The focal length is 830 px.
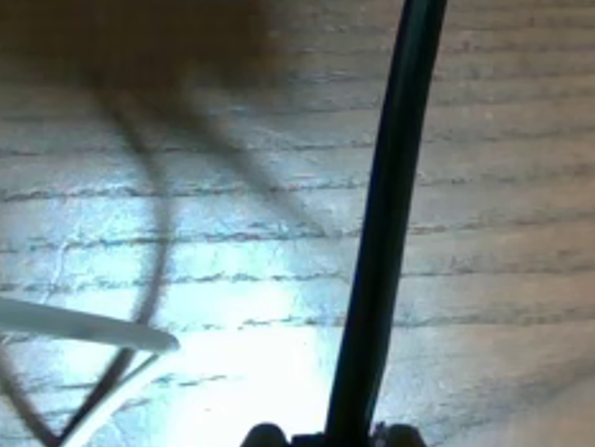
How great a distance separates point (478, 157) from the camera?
0.139 meters

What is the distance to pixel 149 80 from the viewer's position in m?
0.124

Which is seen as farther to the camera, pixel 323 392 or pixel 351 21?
pixel 323 392

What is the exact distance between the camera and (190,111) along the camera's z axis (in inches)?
4.99

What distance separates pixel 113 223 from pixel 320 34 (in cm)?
4.4

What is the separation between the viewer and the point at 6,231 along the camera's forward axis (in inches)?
5.09

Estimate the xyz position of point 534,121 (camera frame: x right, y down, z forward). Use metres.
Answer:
(0.040, -0.017, 0.138)

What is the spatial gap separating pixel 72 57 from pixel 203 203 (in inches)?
1.18

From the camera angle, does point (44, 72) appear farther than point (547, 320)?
No

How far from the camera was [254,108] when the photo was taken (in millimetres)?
128

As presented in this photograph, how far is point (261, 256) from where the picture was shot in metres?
0.139

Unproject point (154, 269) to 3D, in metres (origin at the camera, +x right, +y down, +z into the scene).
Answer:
(-0.023, 0.007, 0.136)

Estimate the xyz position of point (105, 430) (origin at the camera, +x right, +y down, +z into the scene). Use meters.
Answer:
(-0.033, 0.036, 0.147)

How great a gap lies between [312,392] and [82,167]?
0.058m

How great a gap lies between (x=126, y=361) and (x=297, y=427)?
0.034 m

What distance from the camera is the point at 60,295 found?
135 millimetres

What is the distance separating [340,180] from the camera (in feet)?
0.446

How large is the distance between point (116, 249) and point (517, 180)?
68 millimetres

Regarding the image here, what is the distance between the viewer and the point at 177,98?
126 mm

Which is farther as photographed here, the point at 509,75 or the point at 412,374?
the point at 412,374

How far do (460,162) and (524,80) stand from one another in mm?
17
